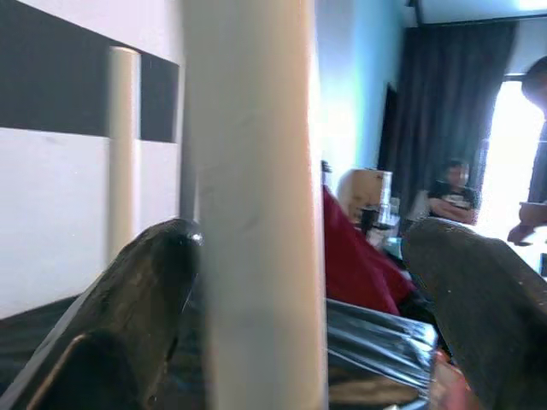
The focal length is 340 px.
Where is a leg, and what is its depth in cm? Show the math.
Pixel: (253, 206)
Edges: (199, 207), (319, 201)
Size in the image = √((319 - 199)² + (207 - 201)²) = 120 px
Actual size ≈ 2.8 cm
Distance from the camera = focal length · actual size / size in the image = 340 · 2.8 / 120 = 7.9 cm
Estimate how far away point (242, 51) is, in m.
0.07
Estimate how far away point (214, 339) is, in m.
0.08
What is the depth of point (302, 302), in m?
0.08
